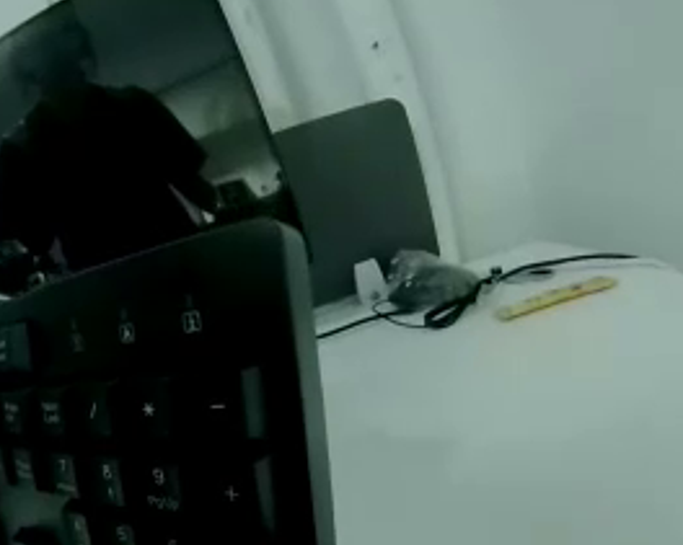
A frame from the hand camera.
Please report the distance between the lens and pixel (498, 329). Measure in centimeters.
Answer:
39.9 centimeters
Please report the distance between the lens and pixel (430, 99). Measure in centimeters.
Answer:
63.9 centimeters
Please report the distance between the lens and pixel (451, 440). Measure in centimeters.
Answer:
25.2 centimeters
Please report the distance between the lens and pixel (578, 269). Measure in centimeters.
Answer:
49.8 centimeters
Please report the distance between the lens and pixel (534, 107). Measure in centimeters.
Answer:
61.6 centimeters
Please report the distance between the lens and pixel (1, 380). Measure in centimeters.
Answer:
7.8 centimeters
